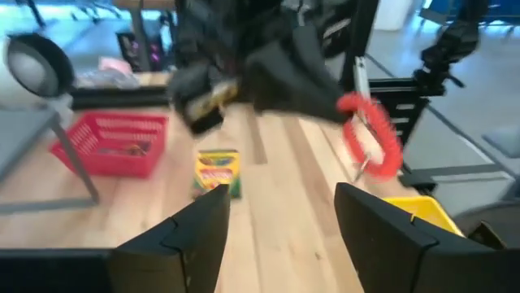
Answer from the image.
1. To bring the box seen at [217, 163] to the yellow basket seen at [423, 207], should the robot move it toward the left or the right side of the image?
right
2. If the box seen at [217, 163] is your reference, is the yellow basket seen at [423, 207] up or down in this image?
down
